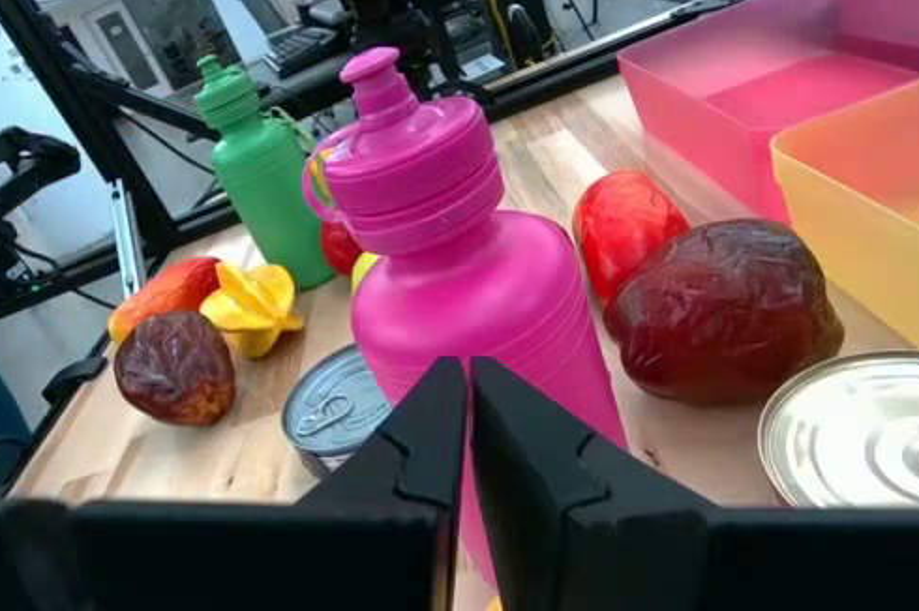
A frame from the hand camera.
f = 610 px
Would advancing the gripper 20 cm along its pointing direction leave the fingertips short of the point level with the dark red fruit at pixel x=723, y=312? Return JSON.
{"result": false}
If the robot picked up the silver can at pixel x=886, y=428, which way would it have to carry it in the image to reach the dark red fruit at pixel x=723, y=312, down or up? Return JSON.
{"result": "up"}
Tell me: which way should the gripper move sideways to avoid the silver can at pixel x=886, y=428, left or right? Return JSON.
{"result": "left"}
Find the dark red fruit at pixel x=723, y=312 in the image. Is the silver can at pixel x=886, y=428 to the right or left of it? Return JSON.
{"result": "right"}
